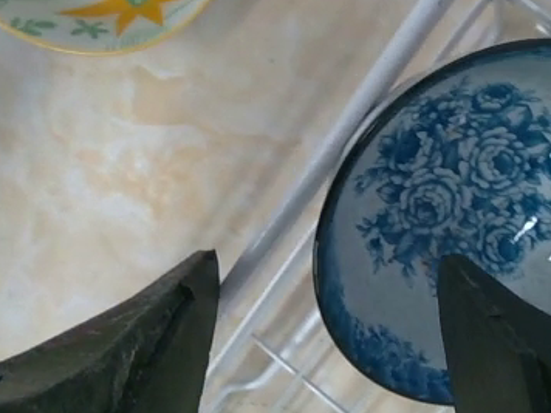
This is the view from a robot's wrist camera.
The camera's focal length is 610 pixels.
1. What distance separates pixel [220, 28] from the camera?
Roughly 11.9 inches
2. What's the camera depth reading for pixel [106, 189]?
Roughly 13.1 inches
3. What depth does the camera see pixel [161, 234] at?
Roughly 12.7 inches
